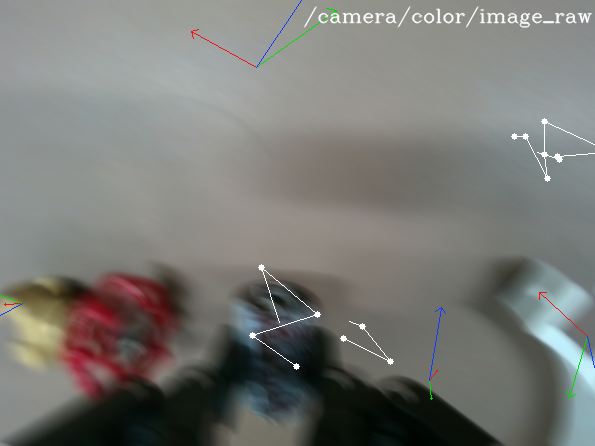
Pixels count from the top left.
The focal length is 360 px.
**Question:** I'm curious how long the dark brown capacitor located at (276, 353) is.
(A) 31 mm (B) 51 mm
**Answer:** (B) 51 mm

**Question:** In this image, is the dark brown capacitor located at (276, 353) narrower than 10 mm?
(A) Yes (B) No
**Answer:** (B) No

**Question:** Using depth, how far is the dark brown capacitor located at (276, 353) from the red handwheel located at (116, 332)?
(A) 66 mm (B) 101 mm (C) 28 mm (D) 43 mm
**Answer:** (A) 66 mm

